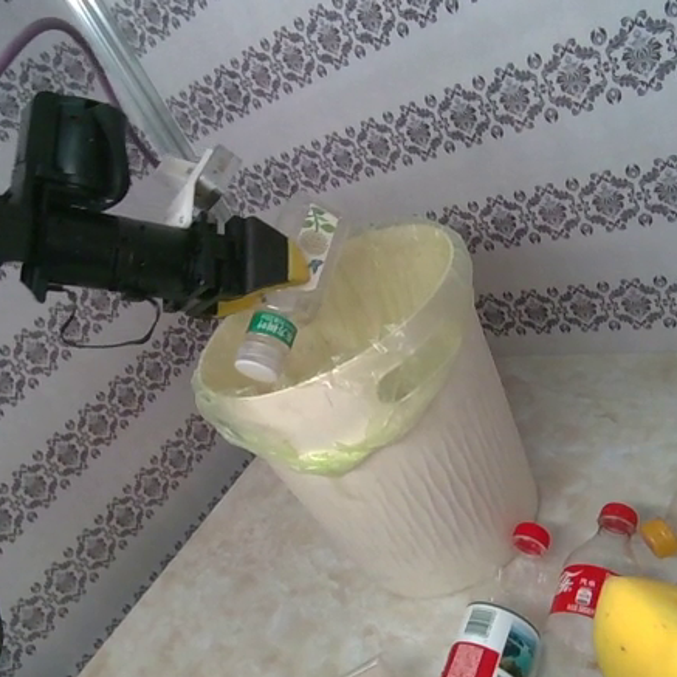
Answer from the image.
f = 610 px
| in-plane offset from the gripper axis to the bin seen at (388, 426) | right by 0.07 m, down by 0.17 m |
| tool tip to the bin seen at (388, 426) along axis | 0.34 m |
